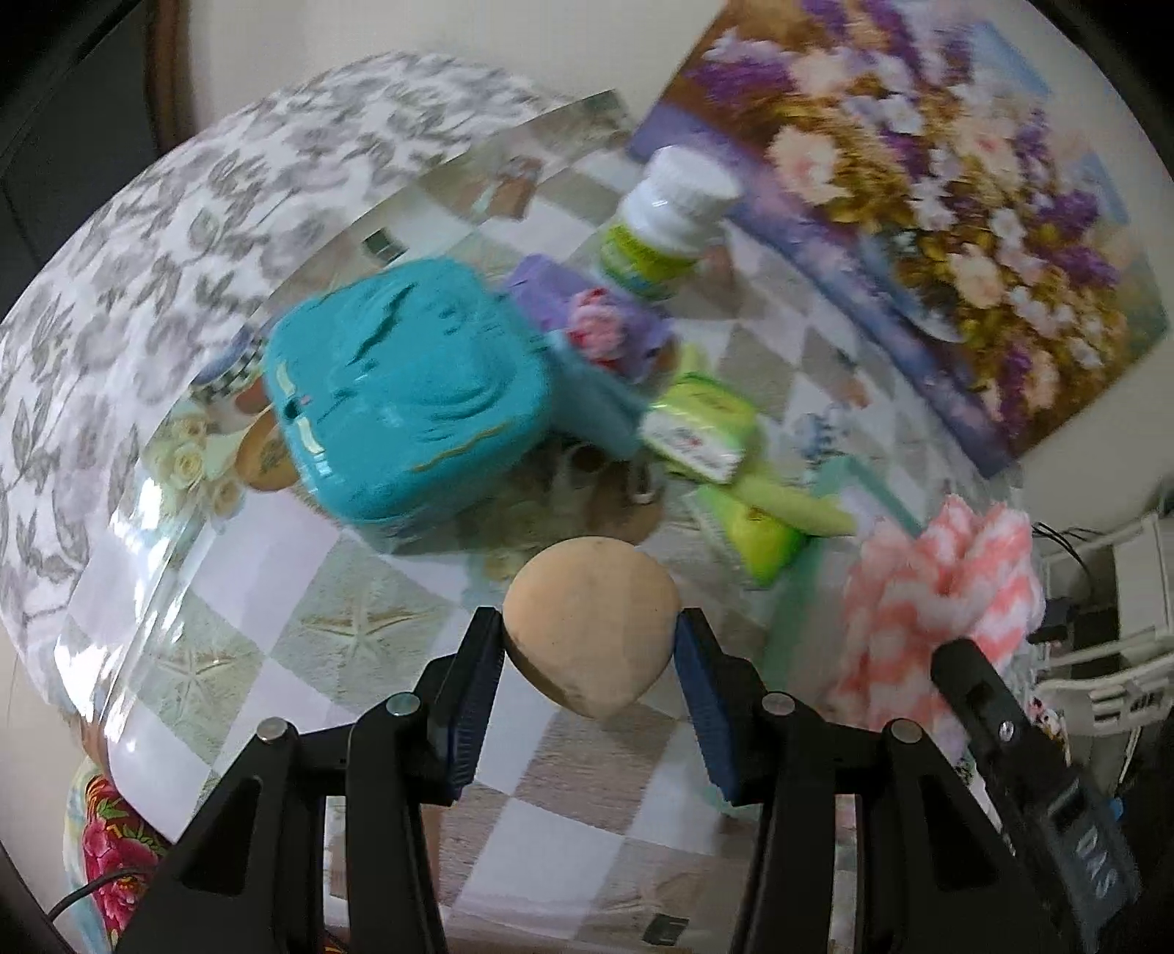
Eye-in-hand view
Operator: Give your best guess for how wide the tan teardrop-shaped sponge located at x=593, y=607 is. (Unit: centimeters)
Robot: Roughly 4.7 centimeters.
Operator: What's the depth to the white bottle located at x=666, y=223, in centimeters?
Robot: I'd estimate 20.6 centimeters.
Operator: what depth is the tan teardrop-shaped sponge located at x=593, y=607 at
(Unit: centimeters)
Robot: Somewhere near 11.5 centimeters.
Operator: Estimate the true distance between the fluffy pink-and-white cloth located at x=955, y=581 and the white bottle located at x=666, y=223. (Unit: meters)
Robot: Approximately 0.215 meters.
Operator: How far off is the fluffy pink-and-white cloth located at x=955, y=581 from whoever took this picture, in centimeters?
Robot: Roughly 10.2 centimeters from the viewpoint.
